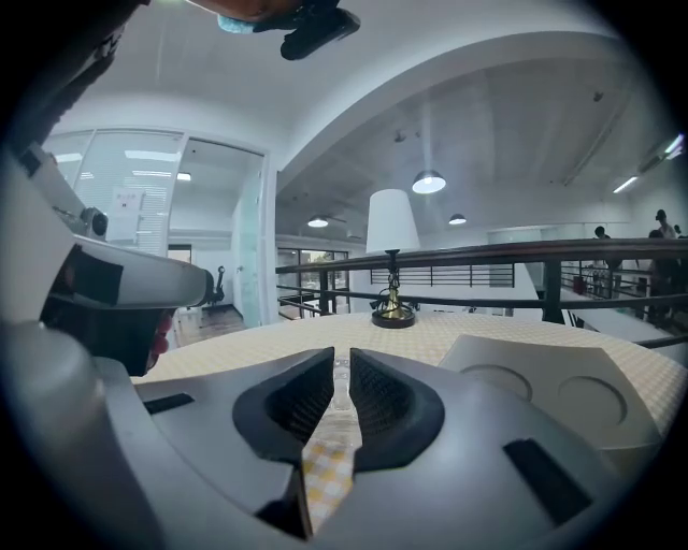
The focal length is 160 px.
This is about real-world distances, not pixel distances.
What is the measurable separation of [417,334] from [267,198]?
1868 mm

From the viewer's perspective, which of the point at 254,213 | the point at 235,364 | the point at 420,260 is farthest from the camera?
the point at 254,213

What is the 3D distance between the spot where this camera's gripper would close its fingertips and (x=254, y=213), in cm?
188.7

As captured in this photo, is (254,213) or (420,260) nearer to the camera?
(420,260)

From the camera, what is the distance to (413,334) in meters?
0.371

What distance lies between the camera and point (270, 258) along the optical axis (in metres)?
1.616

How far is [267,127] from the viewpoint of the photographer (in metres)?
1.563

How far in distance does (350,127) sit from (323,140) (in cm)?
27.6

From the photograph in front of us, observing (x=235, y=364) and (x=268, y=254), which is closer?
(x=235, y=364)

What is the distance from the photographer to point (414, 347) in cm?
30.6

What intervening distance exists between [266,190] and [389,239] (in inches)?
67.11

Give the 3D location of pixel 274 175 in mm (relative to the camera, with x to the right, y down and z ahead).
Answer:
(-849, -1119, 1653)

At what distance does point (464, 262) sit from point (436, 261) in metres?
0.108

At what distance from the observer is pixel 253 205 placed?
1579 millimetres

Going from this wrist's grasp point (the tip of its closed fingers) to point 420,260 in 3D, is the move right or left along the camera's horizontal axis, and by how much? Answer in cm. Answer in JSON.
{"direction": "right", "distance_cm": 31.7}

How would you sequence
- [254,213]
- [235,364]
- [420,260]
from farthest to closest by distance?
1. [254,213]
2. [420,260]
3. [235,364]

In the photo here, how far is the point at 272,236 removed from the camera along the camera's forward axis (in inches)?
64.46

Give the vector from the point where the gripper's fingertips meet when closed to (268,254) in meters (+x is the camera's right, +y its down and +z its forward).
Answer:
(-0.820, -0.230, 1.492)

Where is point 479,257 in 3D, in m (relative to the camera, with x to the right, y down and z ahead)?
(0.476, -0.049, 0.485)

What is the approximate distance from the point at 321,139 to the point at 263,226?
3.338 feet

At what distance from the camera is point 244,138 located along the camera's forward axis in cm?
141.7

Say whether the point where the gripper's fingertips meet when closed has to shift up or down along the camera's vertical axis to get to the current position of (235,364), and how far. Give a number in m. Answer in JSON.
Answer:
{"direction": "down", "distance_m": 0.125}

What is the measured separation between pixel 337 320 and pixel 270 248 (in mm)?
1401

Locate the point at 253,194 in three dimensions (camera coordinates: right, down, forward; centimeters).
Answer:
(-105.8, -85.7, 158.5)

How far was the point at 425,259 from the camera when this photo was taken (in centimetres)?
62.9

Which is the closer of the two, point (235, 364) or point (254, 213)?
point (235, 364)

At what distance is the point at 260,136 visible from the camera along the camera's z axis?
152.7 centimetres
